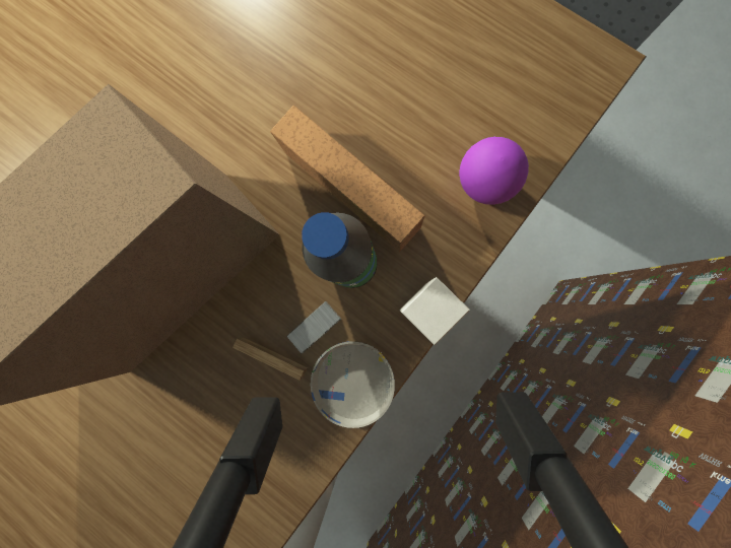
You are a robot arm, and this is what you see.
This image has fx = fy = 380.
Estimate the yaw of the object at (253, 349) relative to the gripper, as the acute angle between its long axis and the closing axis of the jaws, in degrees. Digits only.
26
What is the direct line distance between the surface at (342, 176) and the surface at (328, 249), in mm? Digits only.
145
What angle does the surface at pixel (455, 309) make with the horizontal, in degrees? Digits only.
0
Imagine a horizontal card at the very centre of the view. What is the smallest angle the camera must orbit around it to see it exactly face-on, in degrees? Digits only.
6
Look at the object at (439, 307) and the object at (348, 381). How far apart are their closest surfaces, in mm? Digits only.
45
